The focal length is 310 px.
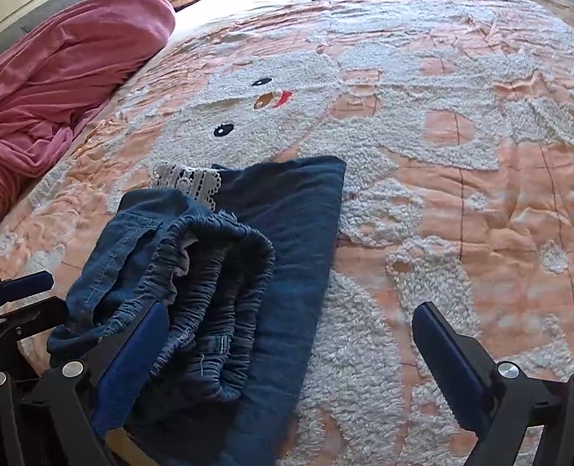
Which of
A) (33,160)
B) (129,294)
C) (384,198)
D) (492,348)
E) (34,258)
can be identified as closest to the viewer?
(492,348)

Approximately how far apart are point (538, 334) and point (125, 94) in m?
0.895

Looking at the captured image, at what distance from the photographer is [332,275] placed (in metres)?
0.182

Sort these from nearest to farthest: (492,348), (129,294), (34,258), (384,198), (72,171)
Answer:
(492,348), (129,294), (384,198), (34,258), (72,171)

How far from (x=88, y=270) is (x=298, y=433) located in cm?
16.8

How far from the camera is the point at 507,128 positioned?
20.4 cm

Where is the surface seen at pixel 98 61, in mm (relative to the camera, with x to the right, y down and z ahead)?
(-536, -476, 651)

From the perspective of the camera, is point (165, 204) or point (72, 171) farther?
point (72, 171)

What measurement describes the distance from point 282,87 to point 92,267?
0.302m

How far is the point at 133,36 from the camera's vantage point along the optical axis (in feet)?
2.286

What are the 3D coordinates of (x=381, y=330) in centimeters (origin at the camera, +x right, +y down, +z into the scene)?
(4.9, 5.1, 15.2)

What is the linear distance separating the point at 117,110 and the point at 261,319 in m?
0.657

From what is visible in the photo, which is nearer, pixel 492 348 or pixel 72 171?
pixel 492 348

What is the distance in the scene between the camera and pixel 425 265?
0.165m

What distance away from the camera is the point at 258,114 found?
0.331 metres

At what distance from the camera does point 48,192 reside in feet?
1.478

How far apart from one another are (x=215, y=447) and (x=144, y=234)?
133 millimetres

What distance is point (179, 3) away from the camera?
1.621 metres

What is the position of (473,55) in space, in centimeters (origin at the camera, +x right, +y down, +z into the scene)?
(22.9, -21.6, 28.1)

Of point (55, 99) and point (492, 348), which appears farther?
point (55, 99)

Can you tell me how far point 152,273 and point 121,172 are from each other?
29.9 centimetres

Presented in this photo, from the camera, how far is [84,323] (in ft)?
0.488

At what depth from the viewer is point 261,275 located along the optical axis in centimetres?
16.3
